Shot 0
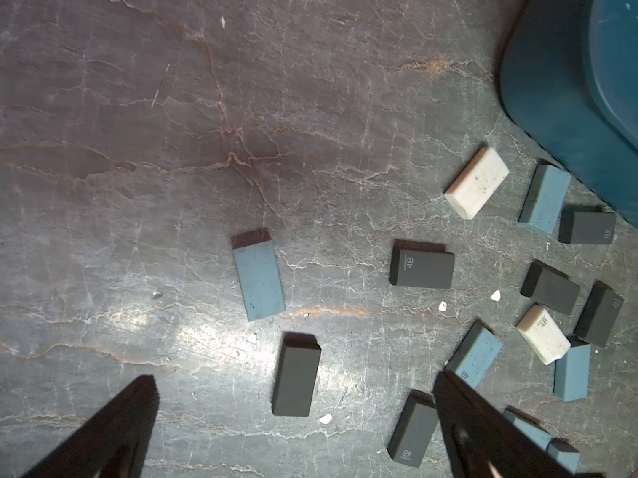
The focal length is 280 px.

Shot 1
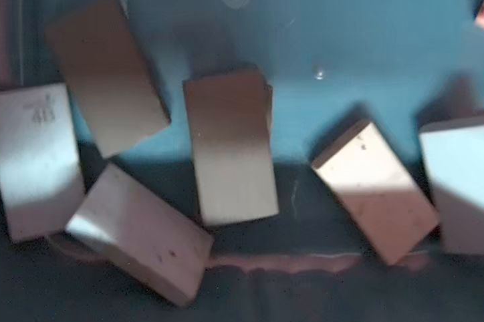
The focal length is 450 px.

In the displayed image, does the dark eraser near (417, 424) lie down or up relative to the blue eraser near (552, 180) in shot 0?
down
